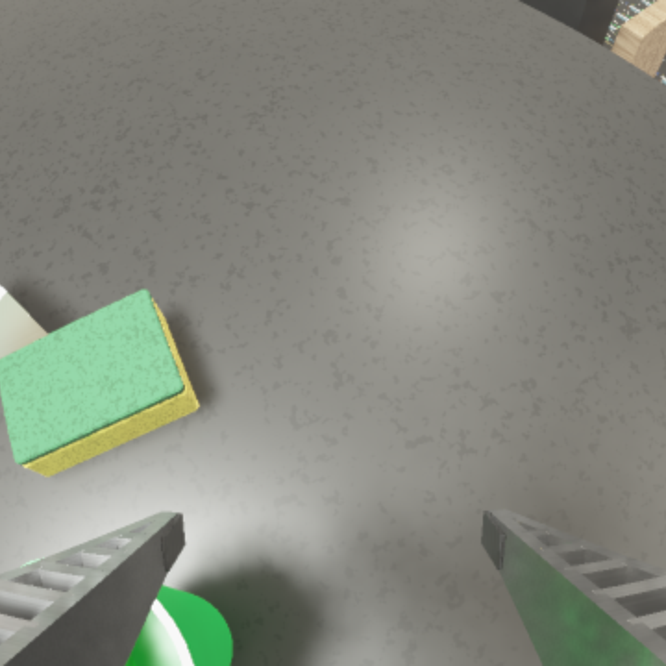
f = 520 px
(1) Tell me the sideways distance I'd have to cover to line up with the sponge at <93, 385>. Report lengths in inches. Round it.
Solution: 5 inches to the left.
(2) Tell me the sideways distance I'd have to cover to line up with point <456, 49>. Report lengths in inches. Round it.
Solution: 4 inches to the right.
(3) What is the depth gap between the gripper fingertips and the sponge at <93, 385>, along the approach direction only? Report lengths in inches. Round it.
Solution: 5 inches.
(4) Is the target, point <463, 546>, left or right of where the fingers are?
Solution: Right.
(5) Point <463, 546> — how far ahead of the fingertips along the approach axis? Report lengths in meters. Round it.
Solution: 0.12 meters.
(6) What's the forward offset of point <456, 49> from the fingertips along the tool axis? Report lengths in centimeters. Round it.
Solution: 32 centimeters.
